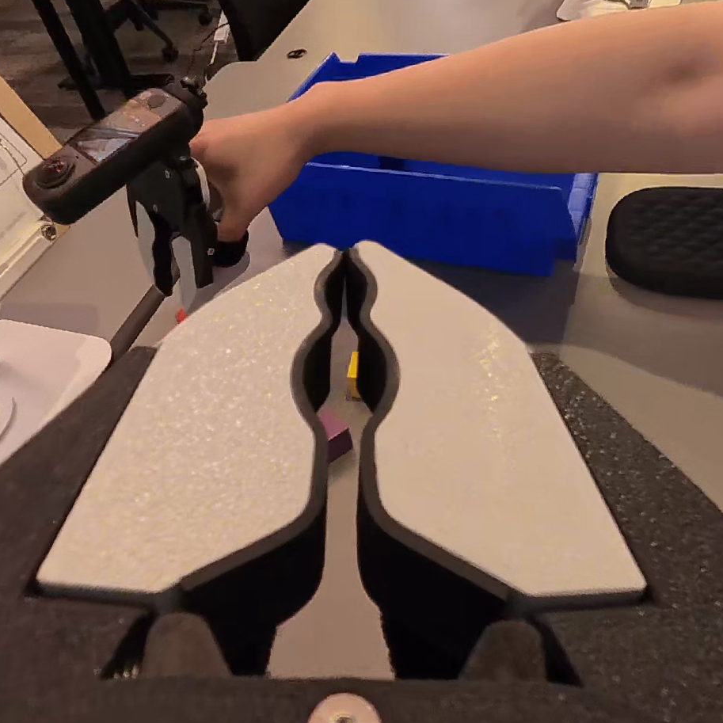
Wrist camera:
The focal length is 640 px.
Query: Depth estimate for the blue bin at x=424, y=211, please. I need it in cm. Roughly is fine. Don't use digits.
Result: fifty-three centimetres
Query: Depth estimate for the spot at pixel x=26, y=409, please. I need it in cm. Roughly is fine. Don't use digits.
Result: fifty-three centimetres
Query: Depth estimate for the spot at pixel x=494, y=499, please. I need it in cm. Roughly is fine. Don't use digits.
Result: eight centimetres
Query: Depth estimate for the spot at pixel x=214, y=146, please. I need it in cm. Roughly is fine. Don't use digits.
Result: forty-four centimetres
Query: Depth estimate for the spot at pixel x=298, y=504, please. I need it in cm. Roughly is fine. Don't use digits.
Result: seven centimetres
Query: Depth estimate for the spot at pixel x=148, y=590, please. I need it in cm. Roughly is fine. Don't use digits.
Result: seven centimetres
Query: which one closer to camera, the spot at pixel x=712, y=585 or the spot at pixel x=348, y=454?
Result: the spot at pixel x=712, y=585
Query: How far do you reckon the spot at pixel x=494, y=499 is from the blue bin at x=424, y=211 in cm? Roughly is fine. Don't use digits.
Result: forty-seven centimetres
